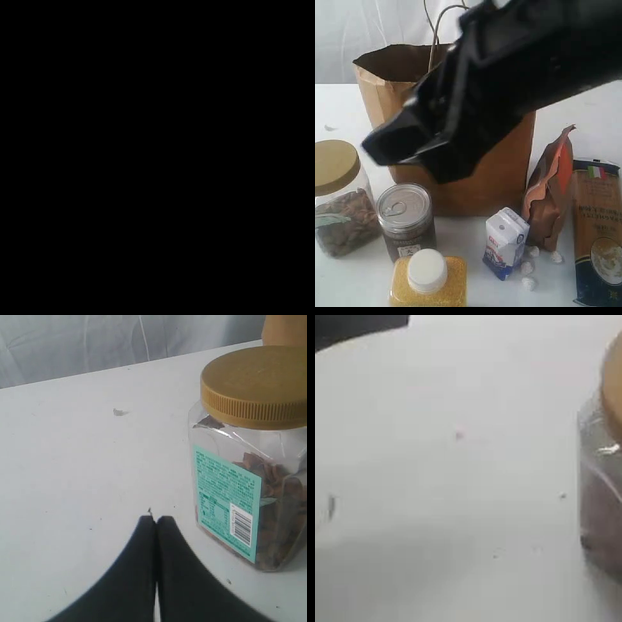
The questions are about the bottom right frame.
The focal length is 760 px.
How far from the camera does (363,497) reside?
51.1 cm

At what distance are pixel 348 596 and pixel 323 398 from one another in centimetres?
16.2

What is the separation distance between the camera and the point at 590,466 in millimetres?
379

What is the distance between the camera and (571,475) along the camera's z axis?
504mm

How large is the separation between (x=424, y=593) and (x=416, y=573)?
15mm

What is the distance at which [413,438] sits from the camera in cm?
53.5

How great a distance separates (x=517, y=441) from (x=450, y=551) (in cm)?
9.3

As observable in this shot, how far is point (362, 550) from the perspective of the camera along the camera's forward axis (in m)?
0.489

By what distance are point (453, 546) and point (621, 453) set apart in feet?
0.558

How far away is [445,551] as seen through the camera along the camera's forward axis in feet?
1.583

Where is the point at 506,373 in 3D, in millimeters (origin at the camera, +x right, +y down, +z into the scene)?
(28, -71, 560)

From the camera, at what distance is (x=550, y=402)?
0.540 meters

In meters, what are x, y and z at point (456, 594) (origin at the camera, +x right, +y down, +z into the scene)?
(-0.007, 0.076, 0.466)

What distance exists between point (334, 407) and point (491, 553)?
0.549 ft

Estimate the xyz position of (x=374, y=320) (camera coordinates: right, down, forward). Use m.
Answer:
(-0.048, -0.075, 0.387)

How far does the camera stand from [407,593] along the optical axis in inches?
18.48

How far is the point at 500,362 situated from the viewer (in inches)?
22.32

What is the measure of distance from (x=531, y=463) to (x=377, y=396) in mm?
128
